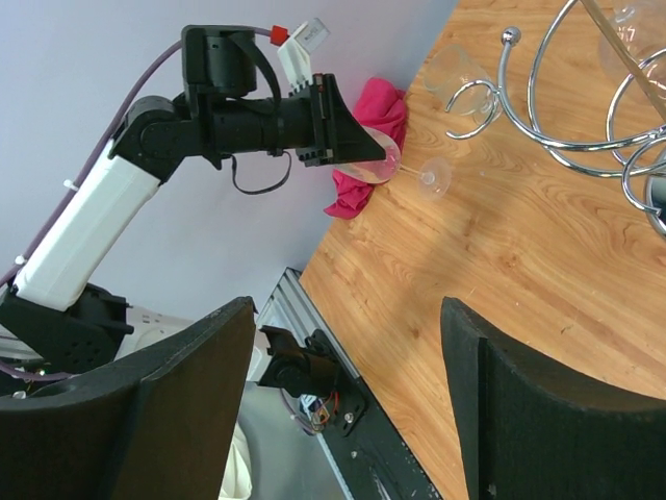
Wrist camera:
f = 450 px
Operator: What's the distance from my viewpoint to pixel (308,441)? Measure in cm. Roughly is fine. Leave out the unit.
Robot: 74
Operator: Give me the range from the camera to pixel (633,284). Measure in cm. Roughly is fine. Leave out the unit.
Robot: 42
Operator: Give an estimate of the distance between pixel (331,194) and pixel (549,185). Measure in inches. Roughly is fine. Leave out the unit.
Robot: 19
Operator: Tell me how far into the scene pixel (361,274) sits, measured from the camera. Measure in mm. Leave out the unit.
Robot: 774
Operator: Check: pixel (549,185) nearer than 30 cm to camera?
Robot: No.
